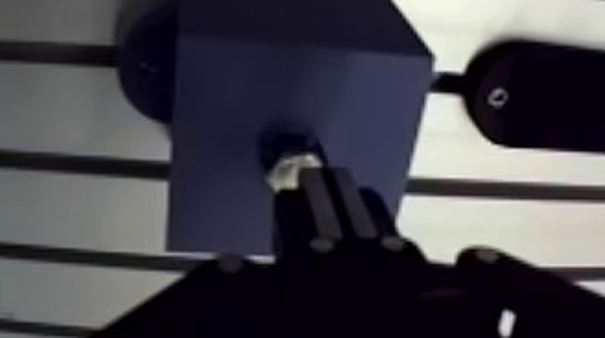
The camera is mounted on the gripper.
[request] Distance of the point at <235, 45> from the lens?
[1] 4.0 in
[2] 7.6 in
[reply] 2
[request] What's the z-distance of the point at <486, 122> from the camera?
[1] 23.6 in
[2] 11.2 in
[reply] 2
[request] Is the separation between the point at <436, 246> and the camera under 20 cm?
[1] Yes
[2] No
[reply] 2
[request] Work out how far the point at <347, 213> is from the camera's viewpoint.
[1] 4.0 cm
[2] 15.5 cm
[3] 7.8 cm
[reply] 2
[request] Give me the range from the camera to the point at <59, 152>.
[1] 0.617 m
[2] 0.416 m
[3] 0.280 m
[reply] 3
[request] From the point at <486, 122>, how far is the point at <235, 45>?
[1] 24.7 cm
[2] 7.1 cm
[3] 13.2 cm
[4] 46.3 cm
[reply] 3
